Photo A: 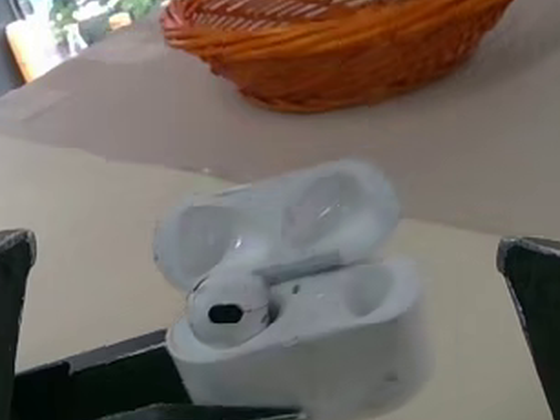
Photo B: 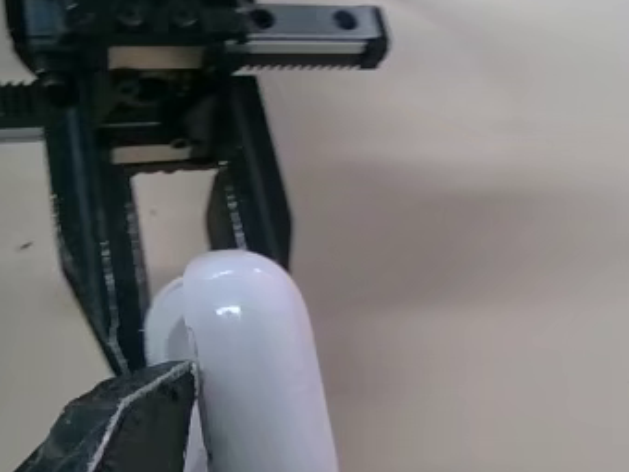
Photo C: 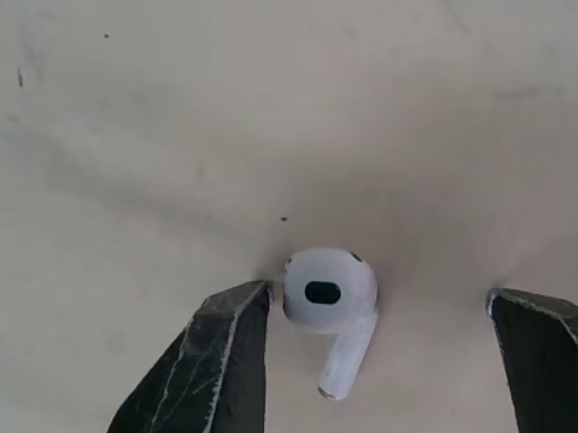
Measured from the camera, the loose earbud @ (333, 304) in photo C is 10.0 centimetres away.
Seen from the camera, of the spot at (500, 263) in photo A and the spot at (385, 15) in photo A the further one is the spot at (385, 15) in photo A.
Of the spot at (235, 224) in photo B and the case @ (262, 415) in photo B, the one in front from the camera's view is the case @ (262, 415) in photo B.
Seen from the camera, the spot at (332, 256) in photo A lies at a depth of 14.7 centimetres.
